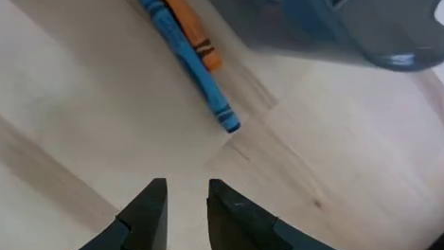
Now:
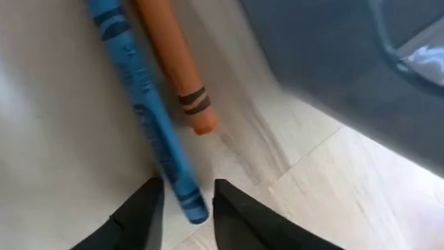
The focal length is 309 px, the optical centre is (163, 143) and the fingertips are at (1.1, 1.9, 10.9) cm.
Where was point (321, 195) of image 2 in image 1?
[309, 122]
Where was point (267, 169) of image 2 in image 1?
[259, 105]
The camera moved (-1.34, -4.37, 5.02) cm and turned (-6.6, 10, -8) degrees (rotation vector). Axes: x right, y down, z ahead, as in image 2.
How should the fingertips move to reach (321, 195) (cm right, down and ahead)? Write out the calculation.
In image 1: (309, 122)
Lens distortion: small
With the camera's turn undone = (309, 122) rotated by (6.6, -10, 8) degrees = (253, 104)
Shift in y = 104 - 195 = -91 px
Pixels from centre = 104 - 143 = -39 px
Depth = (focal length × move down - pixels from centre × move ahead) / shift = (309 × (-4.37) - (-39) × 5.02) / (-91) = (-1350.33 - (-195.78)) / (-91) = -1154.55 / (-91) = 12.7 cm
Right of the camera = (x - centre x) × depth / focal length = (321 - 163) × 12.7 / 309 = 6.5 cm
Down from the camera = (y - centre y) × depth / focal length = (195 - 143) × 12.7 / 309 = 2.1 cm
From the fingertips = (right, down, depth) - fingertips = (6.5, 2.1, 12.7) - (1.1, 1.9, 10.9) = (5.4, 0.2, 1.8) cm
Would the fingertips close on that exact spot? no
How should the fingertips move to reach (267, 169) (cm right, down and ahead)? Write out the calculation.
In image 1: (259, 105)
Lens distortion: small
With the camera's turn undone = (259, 105) rotated by (6.6, -10, 8) degrees = (210, 80)
Shift in y = 80 - 169 = -89 px
Pixels from centre = 80 - 143 = -63 px
Depth = (focal length × move down - pixels from centre × move ahead) / shift = (309 × (-4.37) - (-63) × 5.02) / (-89) = (-1350.33 - (-316.26)) / (-89) = -1034.07 / (-89) = 11.6 cm
Right of the camera = (x - centre x) × depth / focal length = (267 - 163) × 11.6 / 309 = 3.9 cm
Down from the camera = (y - centre y) × depth / focal length = (169 - 143) × 11.6 / 309 = 1.0 cm
From the fingertips = (right, down, depth) - fingertips = (3.9, 1.0, 11.6) - (1.1, 1.9, 10.9) = (2.8, -0.9, 0.7) cm
Would the fingertips close on that exact spot? maybe
